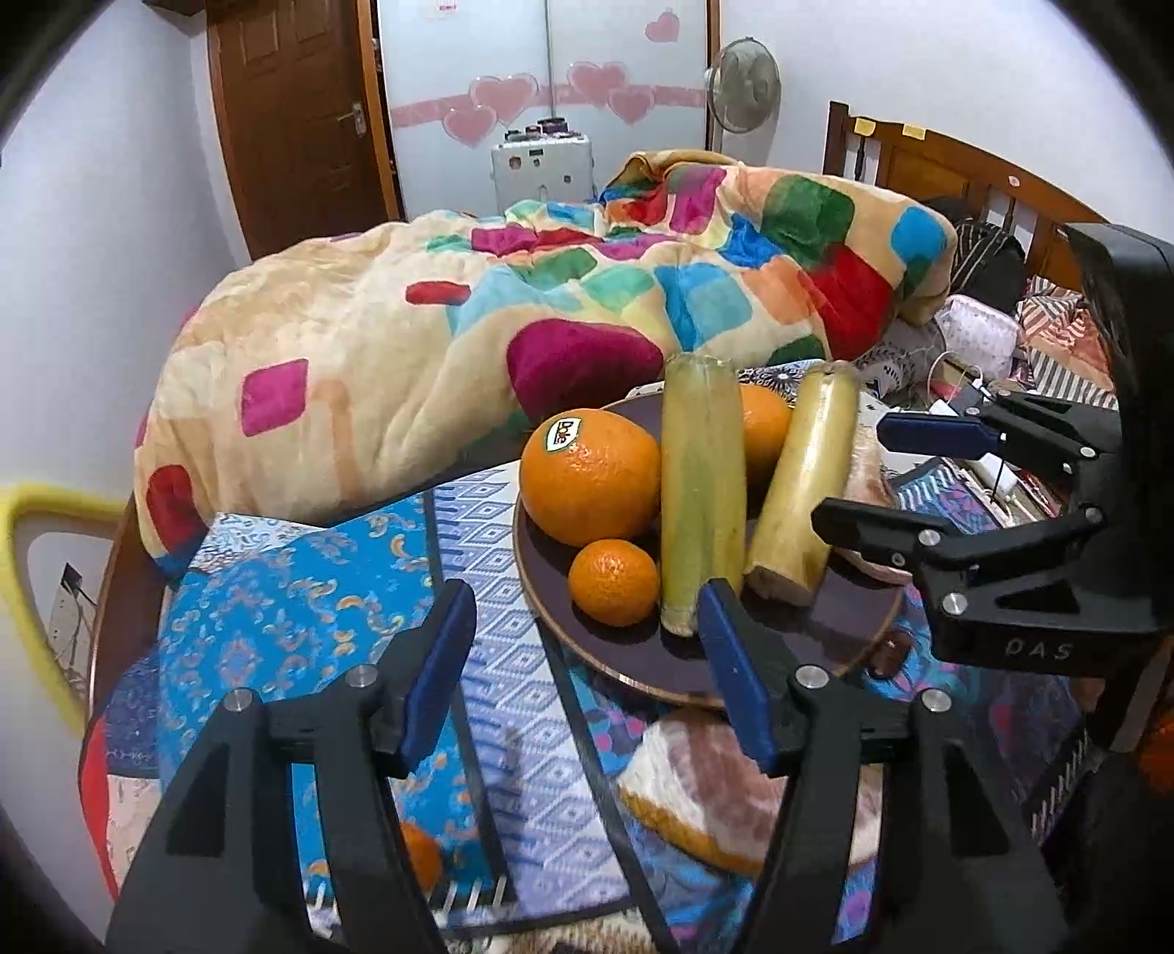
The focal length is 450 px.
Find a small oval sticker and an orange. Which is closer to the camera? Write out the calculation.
Small oval sticker: at (564, 428), depth ~ 18.7 cm
Orange: at (613, 581), depth ~ 16.3 cm
Compare the depths: 16.3 < 18.7
Closer to the camera: orange
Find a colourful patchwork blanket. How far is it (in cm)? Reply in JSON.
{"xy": [336, 372], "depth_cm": 40.3}
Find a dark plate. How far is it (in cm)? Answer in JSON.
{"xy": [833, 634], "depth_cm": 16.0}
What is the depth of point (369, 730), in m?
0.060
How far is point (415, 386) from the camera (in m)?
0.413
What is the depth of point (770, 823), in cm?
10.5
